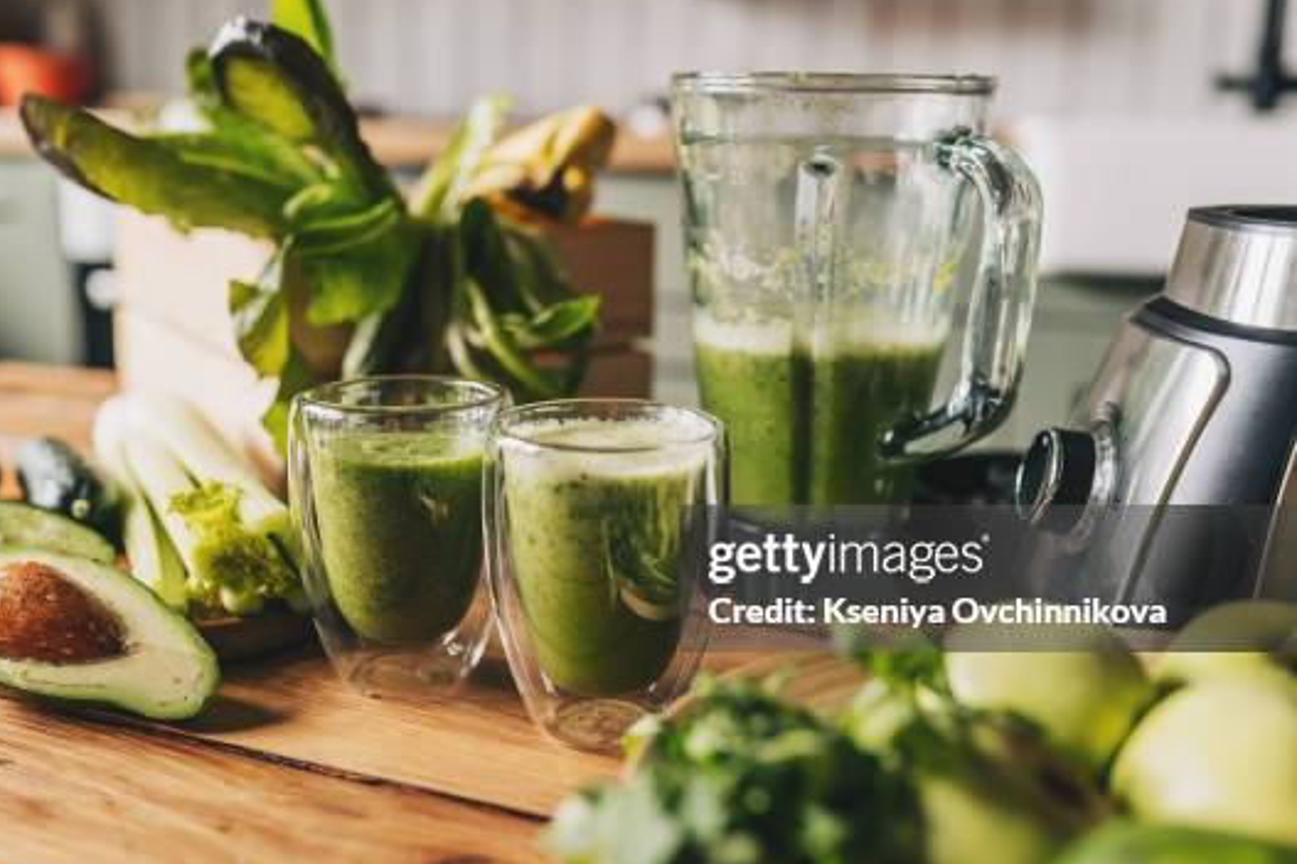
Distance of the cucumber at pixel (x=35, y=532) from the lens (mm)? 871 millimetres
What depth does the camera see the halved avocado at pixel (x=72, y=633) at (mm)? 768 millimetres
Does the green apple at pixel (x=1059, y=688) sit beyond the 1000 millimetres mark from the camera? nope
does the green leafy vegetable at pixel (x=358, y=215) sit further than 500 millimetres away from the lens yep
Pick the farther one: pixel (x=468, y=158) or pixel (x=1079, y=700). pixel (x=468, y=158)
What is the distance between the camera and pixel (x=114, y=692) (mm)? 758 millimetres
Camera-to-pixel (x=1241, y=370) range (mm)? 761 millimetres
